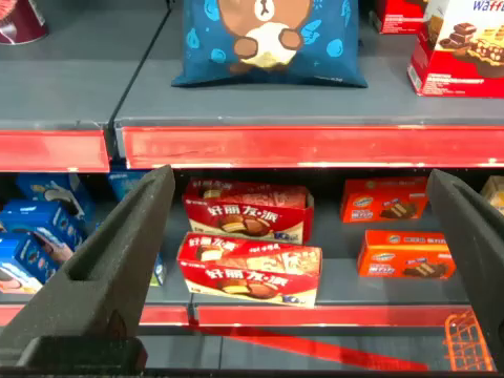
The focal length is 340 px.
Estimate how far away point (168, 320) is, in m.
0.67
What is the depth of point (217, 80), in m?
0.35
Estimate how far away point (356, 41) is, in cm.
33.7
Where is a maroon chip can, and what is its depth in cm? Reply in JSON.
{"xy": [13, 20], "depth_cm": 40.6}
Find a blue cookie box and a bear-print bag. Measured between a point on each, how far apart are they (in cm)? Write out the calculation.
Blue cookie box: at (41, 216), depth: about 62.1 cm
Bear-print bag: at (257, 41), depth: about 31.9 cm
Gap in the image plane: about 46.0 cm
Depth gap = 62.1 - 31.9 = 30.2 cm
Distance = sqrt(gap in the image plane^2 + depth gap^2) = sqrt(46.0^2 + 30.2^2) = 55.0 cm
